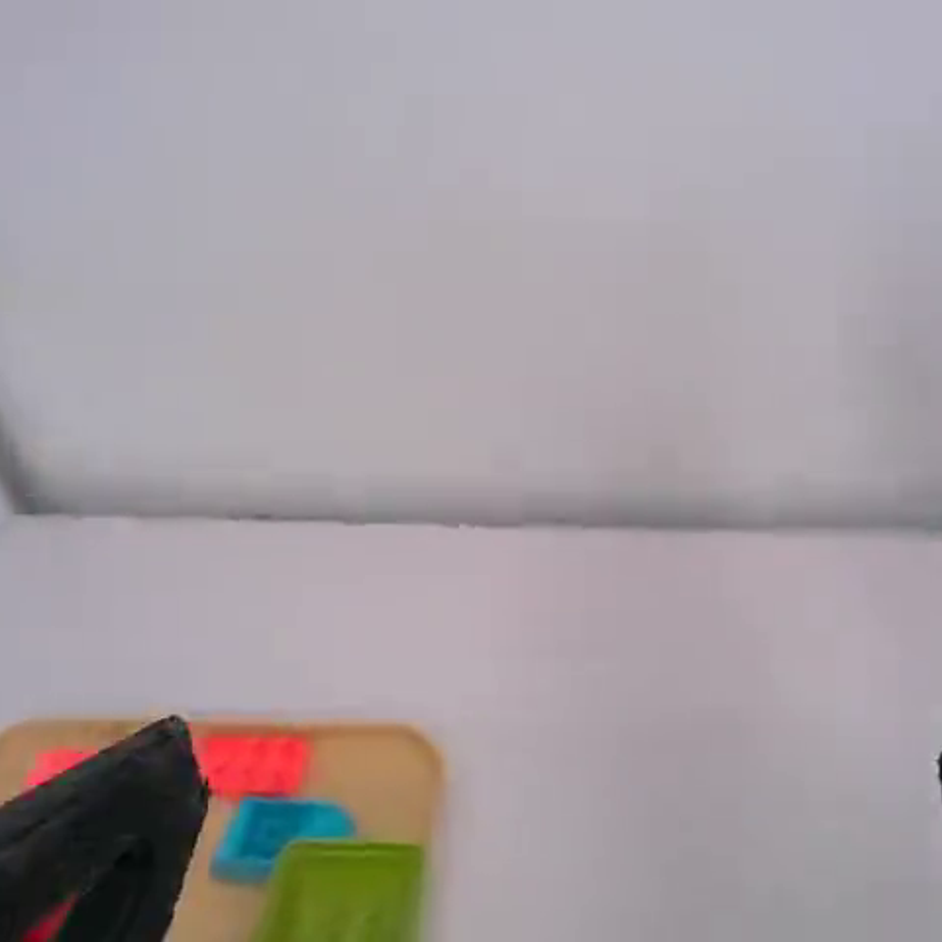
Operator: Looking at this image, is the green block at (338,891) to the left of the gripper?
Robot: Yep.
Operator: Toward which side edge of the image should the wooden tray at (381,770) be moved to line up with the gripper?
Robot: Right.
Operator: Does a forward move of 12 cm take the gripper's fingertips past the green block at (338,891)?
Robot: Nope.
